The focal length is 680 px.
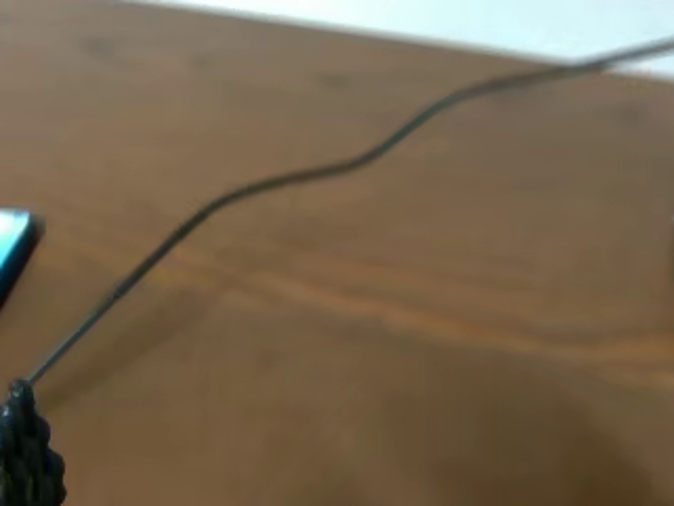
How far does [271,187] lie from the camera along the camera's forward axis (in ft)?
1.327

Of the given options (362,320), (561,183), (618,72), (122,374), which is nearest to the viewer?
(122,374)

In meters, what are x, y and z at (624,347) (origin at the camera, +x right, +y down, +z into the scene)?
(0.135, 0.044, 0.314)

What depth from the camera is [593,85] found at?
1.746ft

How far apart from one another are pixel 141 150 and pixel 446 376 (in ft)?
0.802

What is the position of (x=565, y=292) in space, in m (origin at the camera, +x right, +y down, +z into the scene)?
(0.116, 0.020, 0.341)

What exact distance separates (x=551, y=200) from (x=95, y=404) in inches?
10.70

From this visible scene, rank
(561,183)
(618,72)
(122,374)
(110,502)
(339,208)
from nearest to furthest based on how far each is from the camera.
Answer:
(110,502)
(122,374)
(339,208)
(561,183)
(618,72)

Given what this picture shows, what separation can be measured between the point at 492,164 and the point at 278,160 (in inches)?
5.40

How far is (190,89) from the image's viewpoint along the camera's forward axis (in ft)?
1.625

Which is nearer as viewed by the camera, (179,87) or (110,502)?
(110,502)

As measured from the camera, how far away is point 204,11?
613mm

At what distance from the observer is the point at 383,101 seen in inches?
19.44

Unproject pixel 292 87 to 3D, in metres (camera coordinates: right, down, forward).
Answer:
(-0.032, -0.125, 0.506)

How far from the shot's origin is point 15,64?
517 millimetres

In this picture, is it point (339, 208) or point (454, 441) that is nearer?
point (454, 441)

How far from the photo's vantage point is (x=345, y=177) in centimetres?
41.5

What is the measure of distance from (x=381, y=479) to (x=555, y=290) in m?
0.141

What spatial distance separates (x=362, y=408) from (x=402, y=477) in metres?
0.035

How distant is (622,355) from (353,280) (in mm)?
132

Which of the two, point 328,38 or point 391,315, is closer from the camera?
point 391,315

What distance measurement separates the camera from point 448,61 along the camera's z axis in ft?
1.812

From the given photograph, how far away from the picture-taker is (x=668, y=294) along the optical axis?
343mm
